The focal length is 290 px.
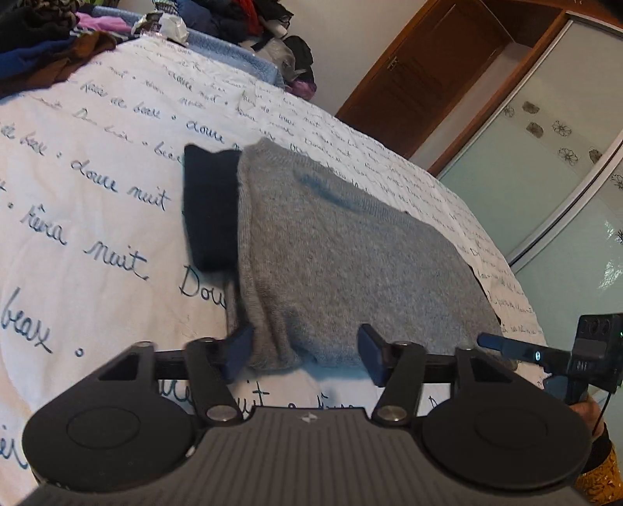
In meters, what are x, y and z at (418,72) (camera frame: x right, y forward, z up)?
(0.985, 2.039, 1.673)

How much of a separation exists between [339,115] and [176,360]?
8.585 feet

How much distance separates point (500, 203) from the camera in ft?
3.906

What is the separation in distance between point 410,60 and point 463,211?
1.980 m

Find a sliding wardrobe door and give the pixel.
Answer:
(553, 156)

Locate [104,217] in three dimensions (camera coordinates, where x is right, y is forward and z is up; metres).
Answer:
(-0.139, 0.161, 0.029)

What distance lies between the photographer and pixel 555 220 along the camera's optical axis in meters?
0.884

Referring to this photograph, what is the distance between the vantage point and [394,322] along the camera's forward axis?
0.246 m

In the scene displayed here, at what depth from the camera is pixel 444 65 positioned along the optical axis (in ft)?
6.495

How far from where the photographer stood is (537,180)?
100.6cm

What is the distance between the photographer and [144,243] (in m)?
0.171

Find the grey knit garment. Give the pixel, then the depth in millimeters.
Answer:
(331, 253), 250 millimeters

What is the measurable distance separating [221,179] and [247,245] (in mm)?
95

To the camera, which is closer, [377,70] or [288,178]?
[288,178]

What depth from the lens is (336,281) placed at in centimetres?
23.0

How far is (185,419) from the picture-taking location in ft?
0.171

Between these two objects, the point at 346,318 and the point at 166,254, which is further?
the point at 346,318

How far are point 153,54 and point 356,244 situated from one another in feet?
1.646

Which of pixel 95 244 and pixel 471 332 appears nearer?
pixel 95 244
